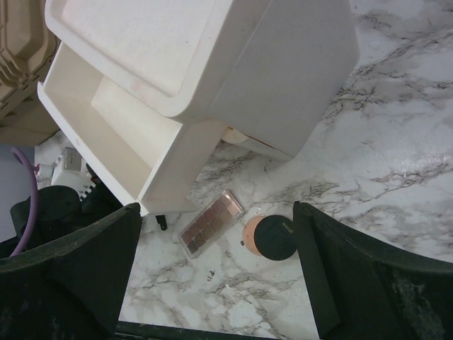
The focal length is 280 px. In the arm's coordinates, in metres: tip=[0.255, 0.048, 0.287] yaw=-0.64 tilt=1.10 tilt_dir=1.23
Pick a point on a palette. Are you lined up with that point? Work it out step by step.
Palette: at (224, 210)
Spot straight below the gripper: (326, 211)
Error right in the picture ≈ -0.163 m
Error up in the picture ≈ 0.005 m
Picture right, in the arm's axes = (cos(yaw), sin(yaw)) = (cos(-0.64), sin(-0.64)) = (0.802, -0.597)
Picture up, in the arm's axes = (-sin(yaw), cos(yaw)) = (0.597, 0.802)
Move = error right × picture right + error up × picture up = -0.163 × (0.802, -0.597) + 0.005 × (0.597, 0.802) = (-0.128, 0.101) m
Target = tip + move = (0.255, 0.048) + (-0.128, 0.101) = (0.127, 0.149) m
Length of the move = √((-0.128)² + 0.101²) = 0.163 m
Lined up (within 0.02 m)? 0.163 ≥ 0.02, so no
